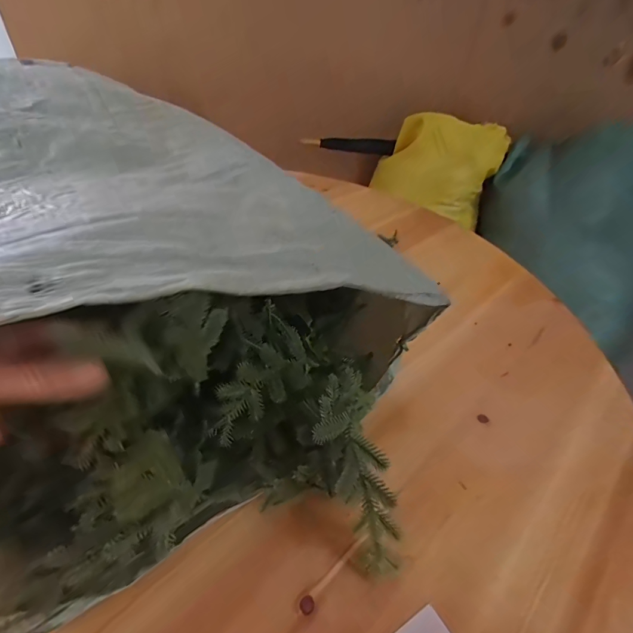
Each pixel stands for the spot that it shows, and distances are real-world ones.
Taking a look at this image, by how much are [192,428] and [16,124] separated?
31.9 centimetres

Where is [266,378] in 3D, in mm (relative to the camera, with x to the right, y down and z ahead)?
(-42, 51, 305)

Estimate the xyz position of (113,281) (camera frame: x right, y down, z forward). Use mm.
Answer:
(-116, -20, 210)

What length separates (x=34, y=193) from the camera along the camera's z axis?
0.29 meters

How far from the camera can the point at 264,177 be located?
14.30 inches

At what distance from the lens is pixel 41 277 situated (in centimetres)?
19.8

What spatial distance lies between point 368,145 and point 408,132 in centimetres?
12.8

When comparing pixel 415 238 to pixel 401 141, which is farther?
pixel 401 141

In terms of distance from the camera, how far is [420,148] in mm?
1111

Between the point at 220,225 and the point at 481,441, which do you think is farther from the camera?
the point at 481,441

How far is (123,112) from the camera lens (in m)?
0.39

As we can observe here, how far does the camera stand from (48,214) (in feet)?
0.84

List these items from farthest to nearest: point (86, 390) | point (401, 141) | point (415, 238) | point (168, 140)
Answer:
point (401, 141) → point (415, 238) → point (168, 140) → point (86, 390)

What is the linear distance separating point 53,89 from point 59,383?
14.42 inches

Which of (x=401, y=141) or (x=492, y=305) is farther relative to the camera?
(x=401, y=141)

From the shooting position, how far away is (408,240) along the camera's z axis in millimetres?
655

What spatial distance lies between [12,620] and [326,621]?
19.9cm

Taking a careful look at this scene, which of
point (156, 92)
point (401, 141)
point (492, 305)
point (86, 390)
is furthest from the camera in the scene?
point (156, 92)

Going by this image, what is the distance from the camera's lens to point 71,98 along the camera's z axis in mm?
386

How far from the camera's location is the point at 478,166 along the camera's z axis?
1034 millimetres

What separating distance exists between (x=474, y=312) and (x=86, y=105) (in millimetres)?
593

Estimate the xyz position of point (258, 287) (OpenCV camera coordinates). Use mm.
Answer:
(-40, -20, 249)

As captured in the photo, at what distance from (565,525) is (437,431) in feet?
0.42
